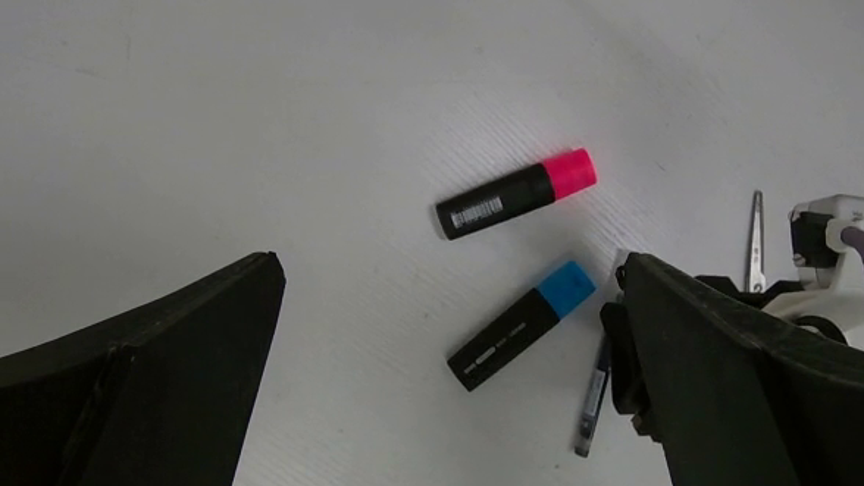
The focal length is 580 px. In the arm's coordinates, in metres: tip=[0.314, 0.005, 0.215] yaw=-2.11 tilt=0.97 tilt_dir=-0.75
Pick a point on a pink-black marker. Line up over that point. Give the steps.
Pink-black marker: at (534, 187)
Where the gripper would land: (367, 244)
Error right in the image ≈ 0.100 m
Error up in the image ≈ 0.034 m
Image right, in the arm's axes = (cos(yaw), sin(yaw)) = (cos(-2.11), sin(-2.11)) = (-0.513, -0.858)
Image up, in the arm's axes = (-sin(yaw), cos(yaw)) = (0.858, -0.513)
Move = error right × image right + error up × image up = 0.100 × (-0.513, -0.858) + 0.034 × (0.858, -0.513) = (-0.022, -0.103) m
New position = tip + move = (0.314, 0.005) + (-0.022, -0.103) = (0.292, -0.098) m
Length of the move = √((-0.022)² + (-0.103)²) = 0.105 m
Lined up before the move (within 0.02 m)? 0.105 ≥ 0.02, so no
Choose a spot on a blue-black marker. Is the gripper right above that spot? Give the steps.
Blue-black marker: at (566, 288)
Where the gripper would land: (367, 244)
Error right in the image ≈ 0.123 m
Error up in the image ≈ -0.030 m
Image right, in the arm's axes = (cos(yaw), sin(yaw)) = (cos(-2.11), sin(-2.11)) = (-0.513, -0.858)
Image up, in the arm's axes = (-sin(yaw), cos(yaw)) = (0.858, -0.513)
Move = error right × image right + error up × image up = 0.123 × (-0.513, -0.858) + (-0.030) × (0.858, -0.513) = (-0.089, -0.090) m
New position = tip + move = (0.314, 0.005) + (-0.089, -0.090) = (0.225, -0.085) m
Length of the move = √((-0.089)² + (-0.090)²) = 0.127 m
Lined up (within 0.02 m)? 0.127 ≥ 0.02, so no
